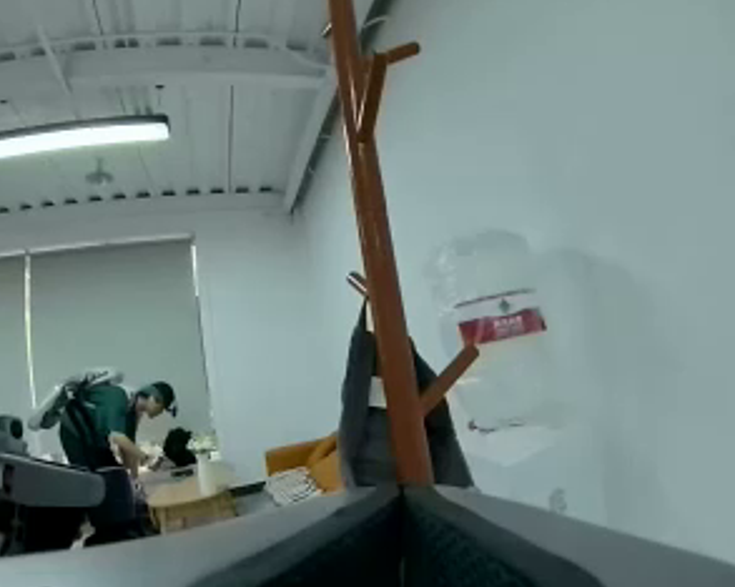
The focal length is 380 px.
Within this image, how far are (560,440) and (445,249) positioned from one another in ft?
1.679

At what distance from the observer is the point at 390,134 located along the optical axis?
1.758 meters

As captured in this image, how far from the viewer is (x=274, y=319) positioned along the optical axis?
3.651 metres

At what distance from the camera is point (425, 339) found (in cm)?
159.9

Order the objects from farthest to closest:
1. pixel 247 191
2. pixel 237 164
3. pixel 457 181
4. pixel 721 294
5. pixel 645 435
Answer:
pixel 247 191
pixel 237 164
pixel 457 181
pixel 645 435
pixel 721 294

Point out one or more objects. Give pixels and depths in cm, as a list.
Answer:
- coat stand (377, 284): 36.7 cm

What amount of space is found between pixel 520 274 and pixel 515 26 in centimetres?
74.2

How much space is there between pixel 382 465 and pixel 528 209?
2.727ft

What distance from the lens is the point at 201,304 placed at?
3510 millimetres

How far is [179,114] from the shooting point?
7.923 ft

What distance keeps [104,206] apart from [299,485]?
10.417ft

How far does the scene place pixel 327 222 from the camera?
295.9cm

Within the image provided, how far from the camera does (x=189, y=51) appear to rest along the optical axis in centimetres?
187.3

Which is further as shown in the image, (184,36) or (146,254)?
(146,254)

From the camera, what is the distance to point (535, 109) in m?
0.890

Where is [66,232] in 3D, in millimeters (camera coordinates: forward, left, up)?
(3178, 2927, 590)

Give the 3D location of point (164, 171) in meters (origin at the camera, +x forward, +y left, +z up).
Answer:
(3.090, 1.803, 1.066)

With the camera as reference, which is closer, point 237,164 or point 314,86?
point 314,86
